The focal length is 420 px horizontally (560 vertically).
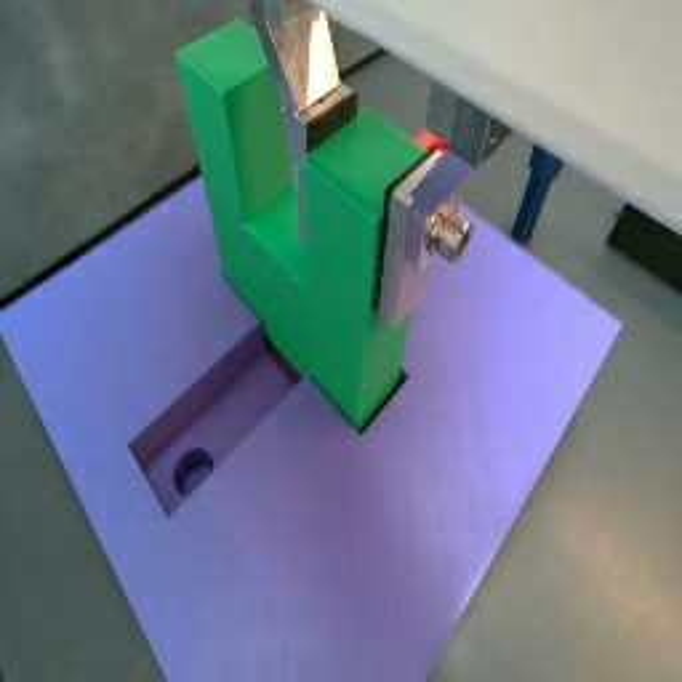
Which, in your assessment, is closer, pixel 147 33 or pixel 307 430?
pixel 307 430

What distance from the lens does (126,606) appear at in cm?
19.9

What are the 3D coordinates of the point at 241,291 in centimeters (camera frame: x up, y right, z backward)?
(2.0, -4.8, -21.7)

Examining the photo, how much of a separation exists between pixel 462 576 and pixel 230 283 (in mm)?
153

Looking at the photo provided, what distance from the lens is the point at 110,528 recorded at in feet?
0.54

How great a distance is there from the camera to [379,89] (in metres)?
0.42

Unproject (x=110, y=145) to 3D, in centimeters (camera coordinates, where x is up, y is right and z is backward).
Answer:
(11.3, -16.9, -31.4)

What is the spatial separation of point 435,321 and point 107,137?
10.51 inches

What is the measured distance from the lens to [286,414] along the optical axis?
0.19 meters

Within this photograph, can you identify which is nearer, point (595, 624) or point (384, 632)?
point (384, 632)

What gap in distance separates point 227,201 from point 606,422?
0.23 meters

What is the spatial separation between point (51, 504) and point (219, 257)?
0.13 m

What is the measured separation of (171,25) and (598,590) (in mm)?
407

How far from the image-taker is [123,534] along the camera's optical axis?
16.3 cm

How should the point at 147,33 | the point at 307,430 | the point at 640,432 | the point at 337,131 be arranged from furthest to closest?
the point at 147,33
the point at 640,432
the point at 307,430
the point at 337,131

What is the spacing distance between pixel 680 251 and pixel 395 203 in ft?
0.92

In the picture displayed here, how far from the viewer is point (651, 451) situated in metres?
0.24

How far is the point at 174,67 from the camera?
1.102 feet

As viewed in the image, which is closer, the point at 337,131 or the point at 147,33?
the point at 337,131

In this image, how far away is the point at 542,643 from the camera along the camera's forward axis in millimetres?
193

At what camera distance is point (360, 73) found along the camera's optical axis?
438mm

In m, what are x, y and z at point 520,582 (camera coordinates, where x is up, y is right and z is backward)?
(-0.089, 0.093, -0.205)

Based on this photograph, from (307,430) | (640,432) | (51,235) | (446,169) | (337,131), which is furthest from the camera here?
(51,235)
